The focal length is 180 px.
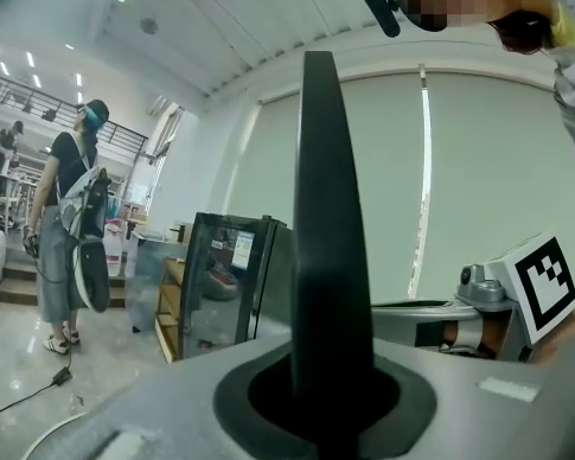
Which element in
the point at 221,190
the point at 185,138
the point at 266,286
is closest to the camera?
the point at 266,286

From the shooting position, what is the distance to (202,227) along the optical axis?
669 millimetres

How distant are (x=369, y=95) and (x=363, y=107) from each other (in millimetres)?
143

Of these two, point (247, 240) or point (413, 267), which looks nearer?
point (247, 240)

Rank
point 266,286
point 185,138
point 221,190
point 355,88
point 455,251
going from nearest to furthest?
point 266,286, point 455,251, point 355,88, point 221,190, point 185,138

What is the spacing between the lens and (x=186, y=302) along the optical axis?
64.6cm

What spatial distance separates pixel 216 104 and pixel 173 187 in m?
1.328

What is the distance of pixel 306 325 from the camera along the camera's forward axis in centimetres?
5.9

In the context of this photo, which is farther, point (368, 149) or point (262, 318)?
point (368, 149)

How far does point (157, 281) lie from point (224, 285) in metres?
1.224

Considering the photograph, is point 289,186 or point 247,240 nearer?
point 247,240

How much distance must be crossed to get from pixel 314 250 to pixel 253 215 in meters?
1.564

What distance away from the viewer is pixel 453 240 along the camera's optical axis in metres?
0.709

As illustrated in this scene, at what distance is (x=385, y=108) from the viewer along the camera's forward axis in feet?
3.530

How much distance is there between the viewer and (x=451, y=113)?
794 millimetres

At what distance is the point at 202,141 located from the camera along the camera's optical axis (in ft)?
7.151

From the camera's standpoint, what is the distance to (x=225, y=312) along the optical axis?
530 mm

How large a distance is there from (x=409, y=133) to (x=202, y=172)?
6.554 feet

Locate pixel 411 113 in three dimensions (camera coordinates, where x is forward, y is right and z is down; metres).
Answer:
(0.957, 0.836, -0.847)

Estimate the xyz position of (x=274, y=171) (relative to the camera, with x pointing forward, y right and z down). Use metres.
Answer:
(1.557, -0.120, -0.516)

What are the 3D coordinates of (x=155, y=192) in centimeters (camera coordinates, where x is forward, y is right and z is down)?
(302.3, -246.0, -71.3)

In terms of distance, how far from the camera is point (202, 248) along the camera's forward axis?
644 mm

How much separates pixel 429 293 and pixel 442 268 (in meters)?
0.152
